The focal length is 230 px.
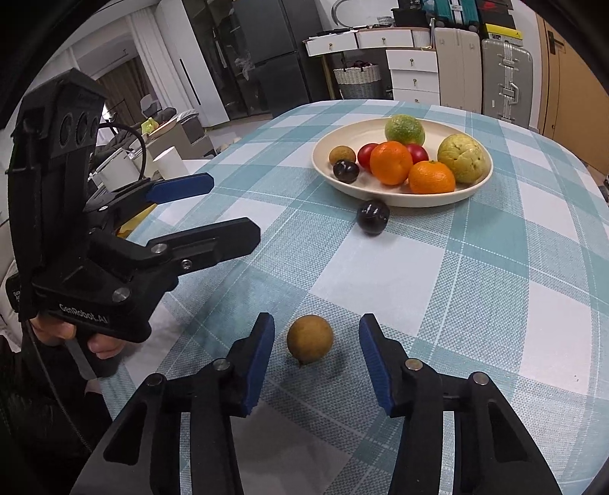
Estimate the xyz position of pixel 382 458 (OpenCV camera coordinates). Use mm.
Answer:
(34, 98, 84)

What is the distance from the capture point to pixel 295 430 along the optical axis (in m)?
0.10

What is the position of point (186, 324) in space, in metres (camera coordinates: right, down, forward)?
(-0.105, 0.049, 0.164)

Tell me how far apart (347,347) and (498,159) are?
11.70 inches

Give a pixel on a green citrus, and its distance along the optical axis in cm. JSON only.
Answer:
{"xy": [404, 130], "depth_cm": 20.3}

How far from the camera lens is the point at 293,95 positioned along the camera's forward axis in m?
1.66

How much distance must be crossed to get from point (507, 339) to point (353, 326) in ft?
0.33

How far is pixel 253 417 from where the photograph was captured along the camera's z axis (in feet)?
0.36

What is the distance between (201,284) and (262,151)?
0.848ft

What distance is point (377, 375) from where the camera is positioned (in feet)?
0.27

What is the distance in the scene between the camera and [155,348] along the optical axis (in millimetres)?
156

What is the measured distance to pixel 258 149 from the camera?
0.36 meters

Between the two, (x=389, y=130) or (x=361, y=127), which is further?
(x=361, y=127)

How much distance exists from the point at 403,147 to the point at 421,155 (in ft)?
0.09

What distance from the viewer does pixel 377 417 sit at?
0.325 feet

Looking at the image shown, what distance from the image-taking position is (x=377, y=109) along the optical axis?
1.247 feet

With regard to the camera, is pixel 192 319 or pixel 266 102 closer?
pixel 192 319

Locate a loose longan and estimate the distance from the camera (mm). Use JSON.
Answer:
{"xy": [309, 338], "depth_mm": 116}

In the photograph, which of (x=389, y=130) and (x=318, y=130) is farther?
(x=318, y=130)

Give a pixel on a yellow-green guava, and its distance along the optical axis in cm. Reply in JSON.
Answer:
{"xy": [463, 158], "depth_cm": 15.6}
